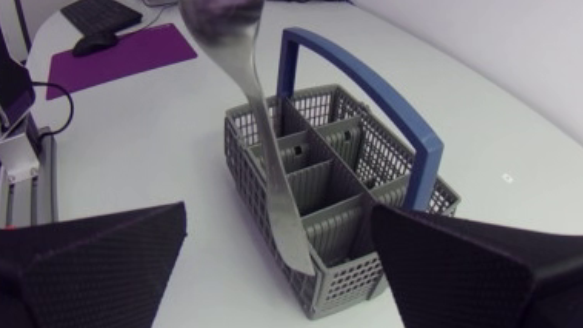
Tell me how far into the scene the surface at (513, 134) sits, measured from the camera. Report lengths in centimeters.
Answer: Somewhere near 56.4cm.
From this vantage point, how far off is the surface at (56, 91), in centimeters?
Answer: Somewhere near 60.8cm.
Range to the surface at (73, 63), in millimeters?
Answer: Maybe 695mm.
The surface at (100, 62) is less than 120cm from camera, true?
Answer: yes
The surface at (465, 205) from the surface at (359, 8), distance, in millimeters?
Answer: Approximately 786mm.
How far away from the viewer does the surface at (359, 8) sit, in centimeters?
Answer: I'd say 100.7cm.
